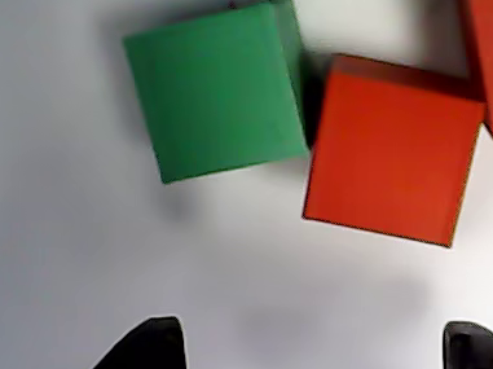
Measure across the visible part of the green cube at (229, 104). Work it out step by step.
Real span ≈ 2.1 cm
Opposite edges: (206, 17), (245, 166)
Span in the image = √((245 - 206)² + (166 - 17)²) = 154 px
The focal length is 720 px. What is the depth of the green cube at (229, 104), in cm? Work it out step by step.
Distance from the camera = focal length · real span / span in the image = 720 · 2.1 / 154 = 9.8 cm
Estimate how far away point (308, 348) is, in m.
0.120
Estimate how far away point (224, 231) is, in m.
0.114
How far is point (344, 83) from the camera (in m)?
0.090
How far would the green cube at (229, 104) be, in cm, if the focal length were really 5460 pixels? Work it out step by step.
Distance from the camera = focal length · real span / span in the image = 5460 · 2.1 / 154 = 74.5 cm
